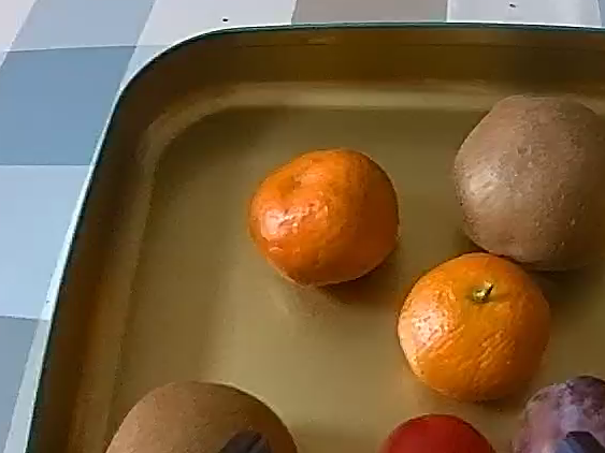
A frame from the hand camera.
- After a quarter turn to the right, which edge would the kiwi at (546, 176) be closer to, the bottom or top?
Options: bottom | top
- bottom
- If a grasp were aimed at the exact centre of this view, on which side of the gripper would the kiwi be, right or left?
Options: left | right
- right
- Taking image rows numbered from the bottom, is the row of the kiwi minus the row of the tangerine at (474, 321) positive or negative?
Options: negative | positive
- positive
